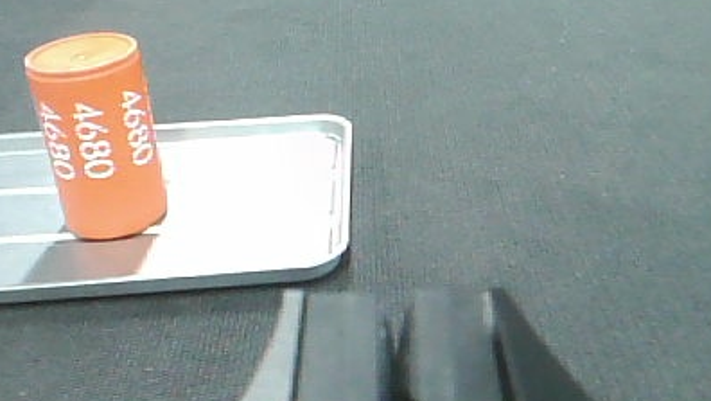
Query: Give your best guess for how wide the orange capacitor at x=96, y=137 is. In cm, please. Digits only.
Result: 4.4
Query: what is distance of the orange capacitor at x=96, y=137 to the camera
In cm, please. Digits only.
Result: 37.6
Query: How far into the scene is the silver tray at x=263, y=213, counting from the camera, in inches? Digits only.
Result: 16.1
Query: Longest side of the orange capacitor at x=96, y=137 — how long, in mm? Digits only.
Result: 92
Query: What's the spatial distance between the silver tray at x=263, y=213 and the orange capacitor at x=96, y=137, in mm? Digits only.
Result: 82
